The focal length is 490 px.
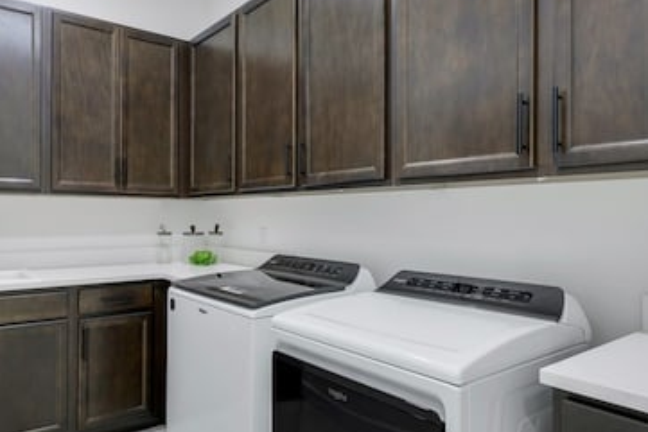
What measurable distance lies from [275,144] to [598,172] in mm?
1401

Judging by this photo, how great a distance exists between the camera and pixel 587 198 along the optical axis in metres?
1.72

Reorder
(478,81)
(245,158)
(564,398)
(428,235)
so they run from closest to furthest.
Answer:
(564,398), (478,81), (428,235), (245,158)

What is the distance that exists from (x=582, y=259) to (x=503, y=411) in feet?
2.23

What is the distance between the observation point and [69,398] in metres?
2.44

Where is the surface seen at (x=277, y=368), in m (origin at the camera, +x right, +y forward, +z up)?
(-0.17, 1.69, -0.53)

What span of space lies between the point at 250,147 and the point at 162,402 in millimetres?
1590

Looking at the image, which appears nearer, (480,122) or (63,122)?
(480,122)

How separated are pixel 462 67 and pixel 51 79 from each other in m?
2.23

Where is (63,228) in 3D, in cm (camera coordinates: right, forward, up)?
(-169, 296, -8)

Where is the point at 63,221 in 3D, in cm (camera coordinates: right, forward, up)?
(-169, 296, -3)

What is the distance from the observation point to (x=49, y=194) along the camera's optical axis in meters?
2.62

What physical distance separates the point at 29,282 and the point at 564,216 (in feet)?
7.79

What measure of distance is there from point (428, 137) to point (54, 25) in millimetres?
2237

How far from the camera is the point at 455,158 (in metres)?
1.66

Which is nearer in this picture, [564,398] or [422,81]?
[564,398]

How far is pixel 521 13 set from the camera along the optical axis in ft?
4.86

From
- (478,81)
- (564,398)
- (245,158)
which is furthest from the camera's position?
(245,158)

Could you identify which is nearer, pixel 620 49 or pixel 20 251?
pixel 620 49

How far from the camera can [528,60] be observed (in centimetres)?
147

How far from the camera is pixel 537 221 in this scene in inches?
72.5

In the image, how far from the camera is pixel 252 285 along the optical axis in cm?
215

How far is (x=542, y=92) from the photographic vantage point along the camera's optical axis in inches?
57.2
